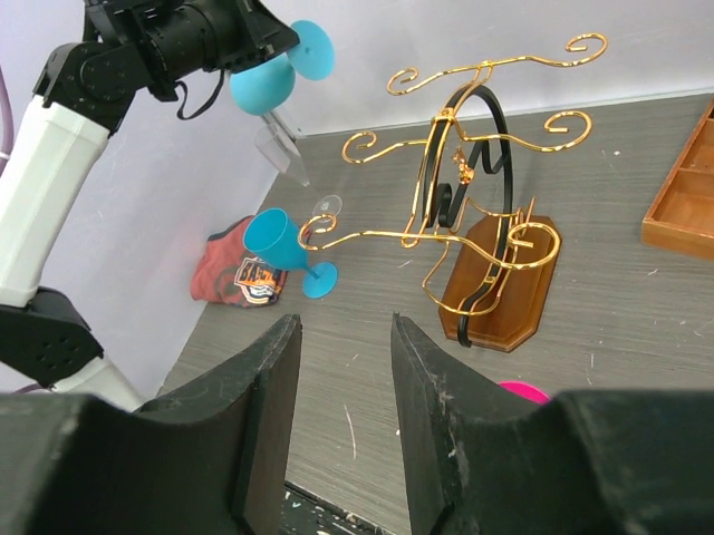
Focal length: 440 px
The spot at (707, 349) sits 47.0cm from the camera.
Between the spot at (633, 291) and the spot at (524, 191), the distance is 22.8cm.
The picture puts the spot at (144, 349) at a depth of 89.1cm.
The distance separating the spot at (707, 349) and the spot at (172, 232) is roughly 89.6cm.
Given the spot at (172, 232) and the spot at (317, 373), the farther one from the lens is the spot at (172, 232).
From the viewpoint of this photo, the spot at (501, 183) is 71.8cm away.
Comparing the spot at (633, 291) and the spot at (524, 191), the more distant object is the spot at (524, 191).
